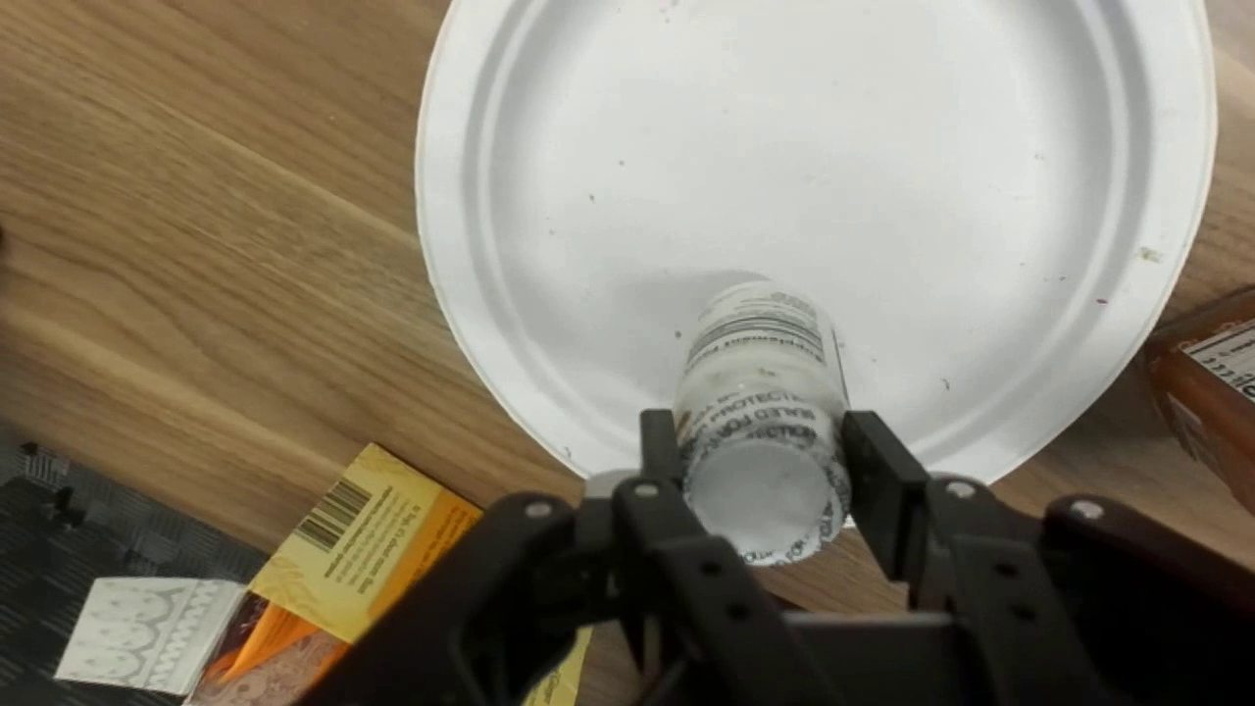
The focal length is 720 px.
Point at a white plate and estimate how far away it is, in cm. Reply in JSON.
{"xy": [833, 148], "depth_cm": 21.4}
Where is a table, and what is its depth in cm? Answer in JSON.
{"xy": [245, 265], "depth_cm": 26.0}
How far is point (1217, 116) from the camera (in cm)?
19.9
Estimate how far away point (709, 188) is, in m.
0.224
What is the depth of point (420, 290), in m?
0.254
